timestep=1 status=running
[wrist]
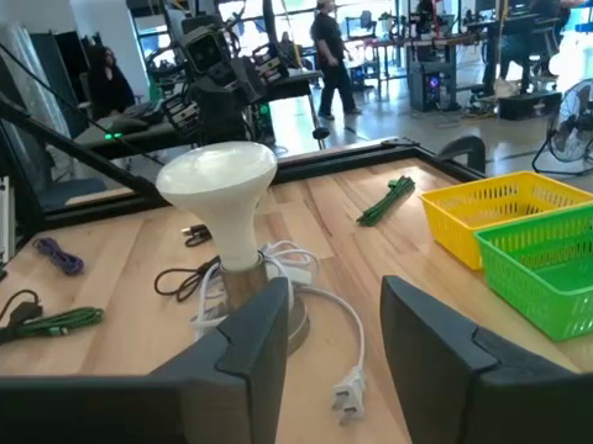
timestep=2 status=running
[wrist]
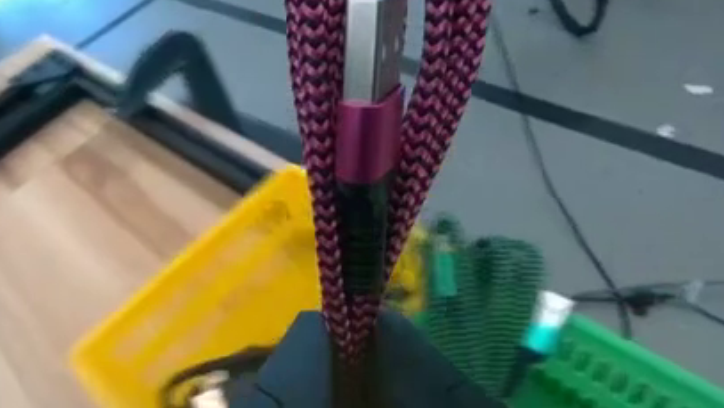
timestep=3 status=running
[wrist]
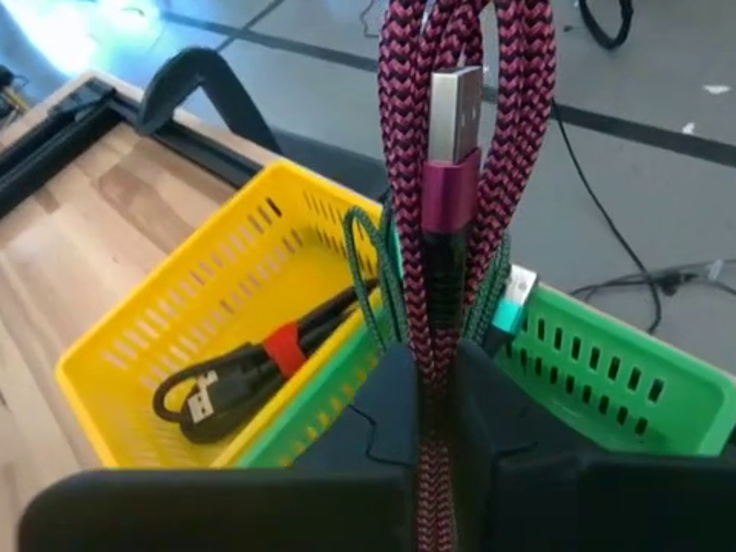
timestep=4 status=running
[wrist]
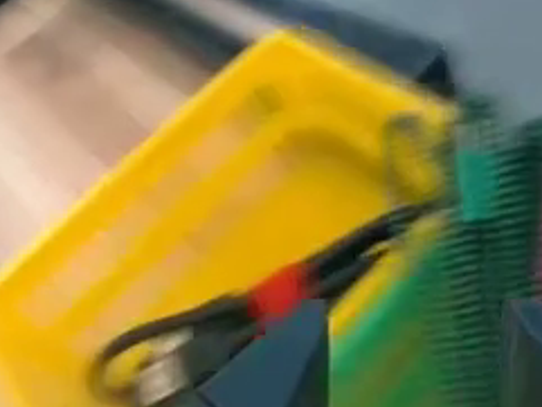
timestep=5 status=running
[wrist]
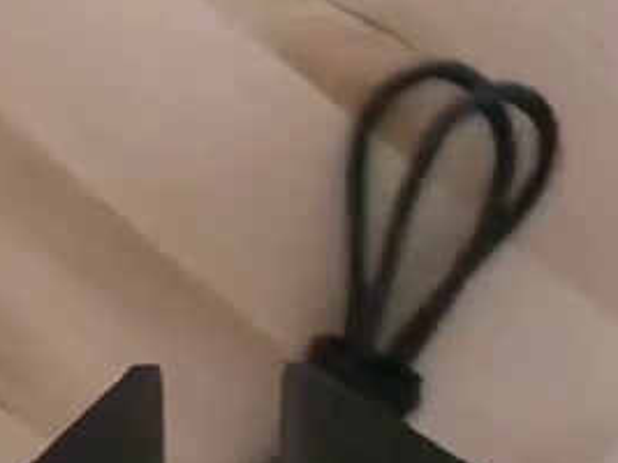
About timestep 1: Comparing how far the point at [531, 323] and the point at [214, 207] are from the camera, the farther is the point at [531, 323].
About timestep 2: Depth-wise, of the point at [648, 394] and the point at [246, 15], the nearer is the point at [648, 394].
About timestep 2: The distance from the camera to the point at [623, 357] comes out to 0.2 metres.
